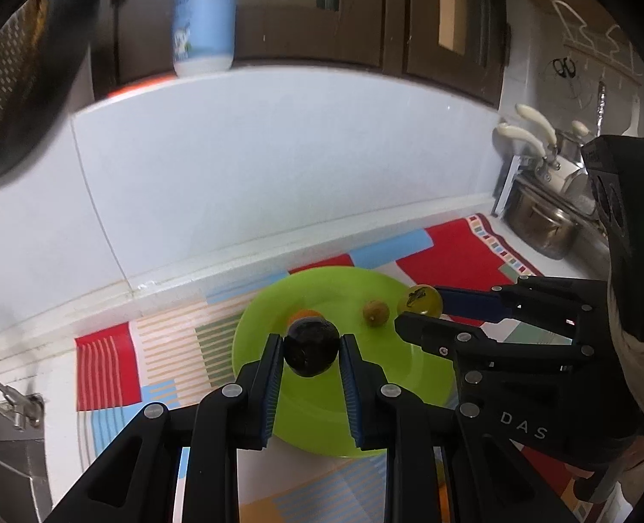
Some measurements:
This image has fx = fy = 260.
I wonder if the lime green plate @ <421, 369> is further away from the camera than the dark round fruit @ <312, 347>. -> Yes
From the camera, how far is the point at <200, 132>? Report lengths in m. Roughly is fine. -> 0.20 metres
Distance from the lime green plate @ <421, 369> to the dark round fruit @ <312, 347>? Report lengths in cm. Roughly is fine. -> 18 centimetres
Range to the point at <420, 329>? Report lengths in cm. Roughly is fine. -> 13 centimetres
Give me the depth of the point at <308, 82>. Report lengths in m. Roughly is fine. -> 0.21 metres
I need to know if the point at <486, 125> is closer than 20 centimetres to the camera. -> No
